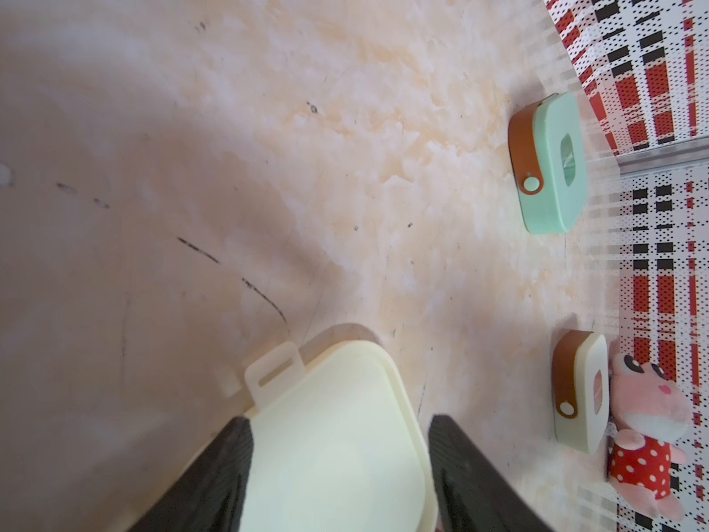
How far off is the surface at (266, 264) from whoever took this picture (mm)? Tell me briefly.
In this image, the depth of the surface at (266, 264) is roughly 109 millimeters.

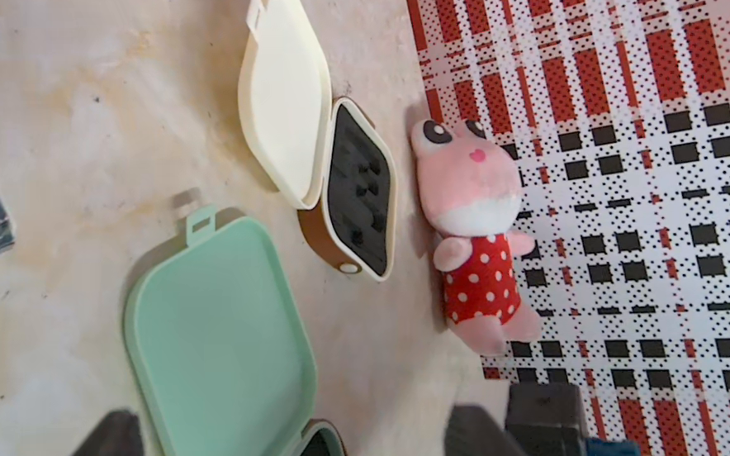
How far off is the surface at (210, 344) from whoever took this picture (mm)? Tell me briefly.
In this image, the depth of the surface at (210, 344) is roughly 268 millimeters.

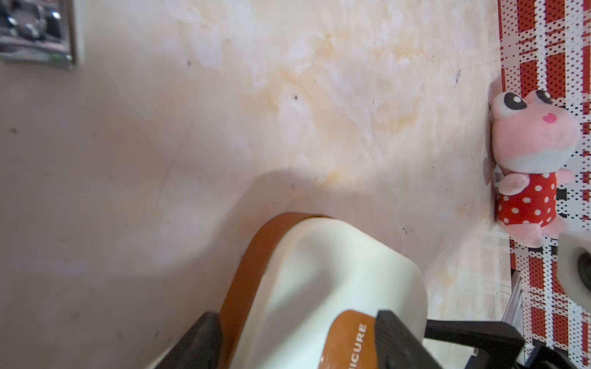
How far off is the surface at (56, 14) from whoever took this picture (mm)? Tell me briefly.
In this image, the depth of the surface at (56, 14) is roughly 64 millimeters.

